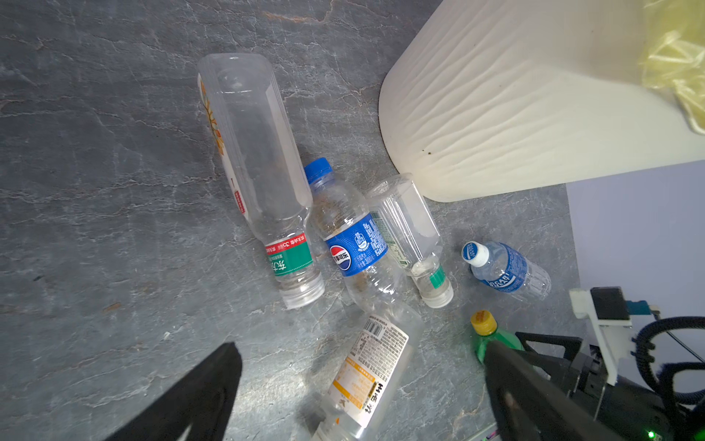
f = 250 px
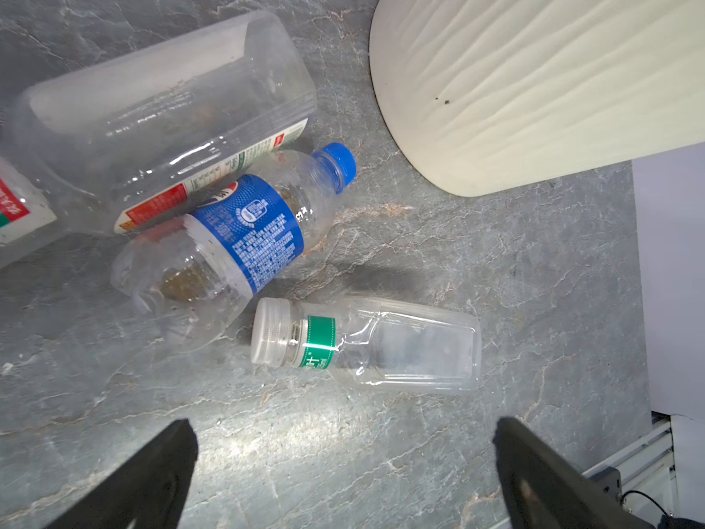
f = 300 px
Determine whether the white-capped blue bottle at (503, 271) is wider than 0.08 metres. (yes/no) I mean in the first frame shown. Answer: No.
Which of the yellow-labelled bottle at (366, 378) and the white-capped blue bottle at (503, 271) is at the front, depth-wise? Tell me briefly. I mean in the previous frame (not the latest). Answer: Looks like the yellow-labelled bottle.
